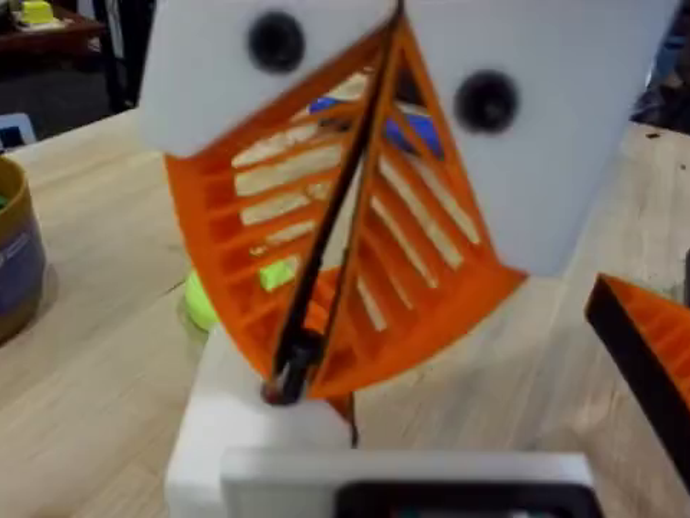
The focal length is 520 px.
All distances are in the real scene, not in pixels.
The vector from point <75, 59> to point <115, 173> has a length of 369 cm.
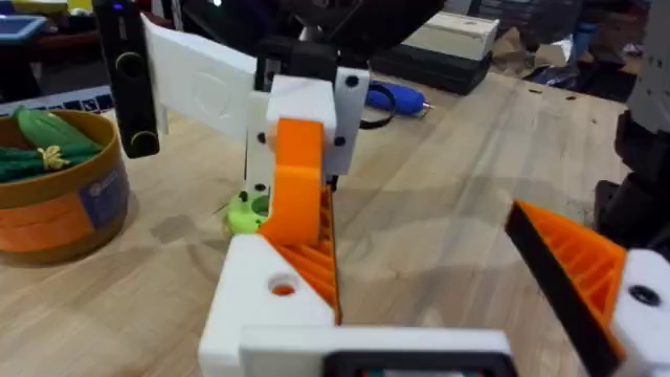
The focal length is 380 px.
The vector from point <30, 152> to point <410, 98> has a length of 52 cm.
